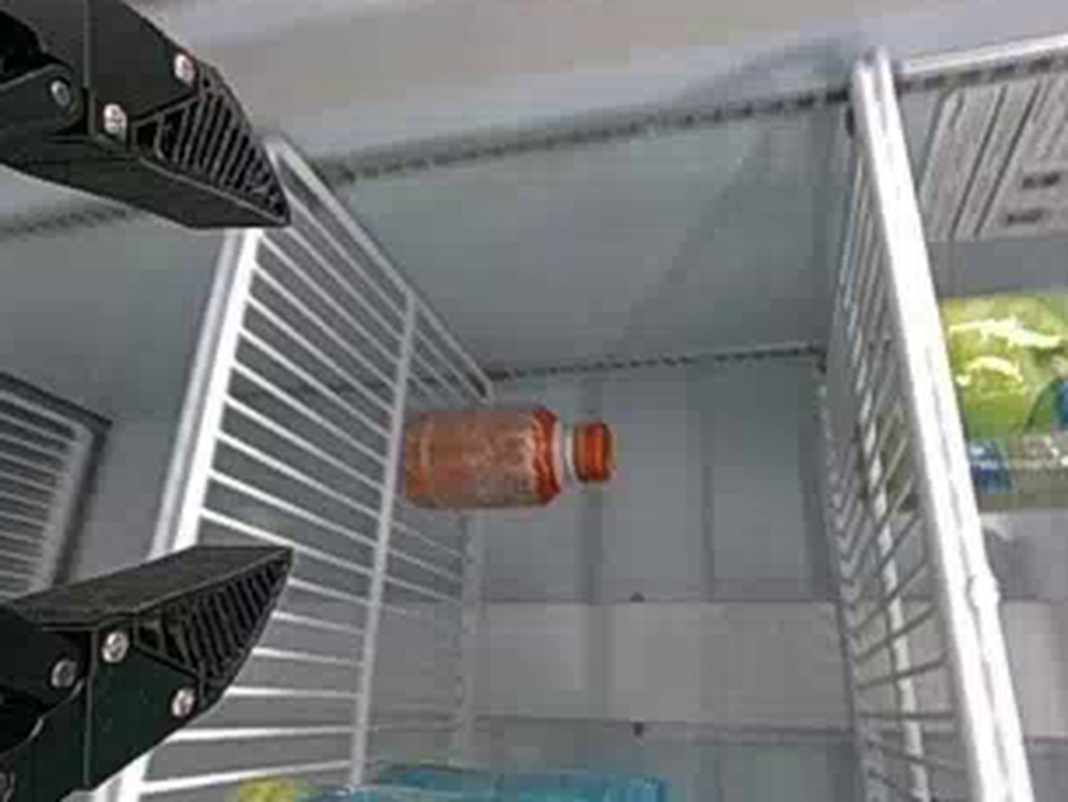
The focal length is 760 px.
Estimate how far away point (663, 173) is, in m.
0.408
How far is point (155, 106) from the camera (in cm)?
14.0
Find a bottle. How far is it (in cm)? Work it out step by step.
Pixel: (488, 457)
Edge pixels: (403, 462), (609, 452)
Size in pixels = sqrt((609 - 403)^2 + (462 - 452)^2) = 206 px
True size ≈ 12.8 cm
Depth = focal length * true size / size in pixels = 760 * 12.8 / 206 = 47.2 cm
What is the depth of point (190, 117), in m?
0.149
